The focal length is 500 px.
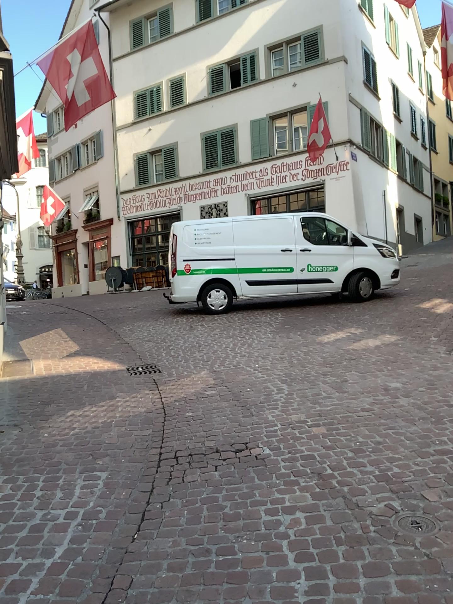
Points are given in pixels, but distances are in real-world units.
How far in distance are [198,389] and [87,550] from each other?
2.45 m

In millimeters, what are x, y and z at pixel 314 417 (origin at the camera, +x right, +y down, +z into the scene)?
(641, 872, 3713)

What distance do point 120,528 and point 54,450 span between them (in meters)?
1.15

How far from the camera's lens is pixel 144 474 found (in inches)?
119

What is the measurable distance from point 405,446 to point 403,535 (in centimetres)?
97

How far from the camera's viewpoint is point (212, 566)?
6.86 feet

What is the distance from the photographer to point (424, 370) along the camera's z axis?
4.64m

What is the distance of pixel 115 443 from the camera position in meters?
3.49

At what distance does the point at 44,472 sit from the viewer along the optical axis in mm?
3088

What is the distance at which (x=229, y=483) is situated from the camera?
2.81 m

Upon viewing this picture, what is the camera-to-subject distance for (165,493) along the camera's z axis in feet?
9.07

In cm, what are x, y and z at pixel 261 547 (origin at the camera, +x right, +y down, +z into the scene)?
(15, 108, 219)

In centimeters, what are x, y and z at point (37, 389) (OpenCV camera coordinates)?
(-179, 84, 471)

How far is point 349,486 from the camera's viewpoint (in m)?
2.65

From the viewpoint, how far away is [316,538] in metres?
2.22

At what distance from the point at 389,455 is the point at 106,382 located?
9.67 feet

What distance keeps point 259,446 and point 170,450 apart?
597mm
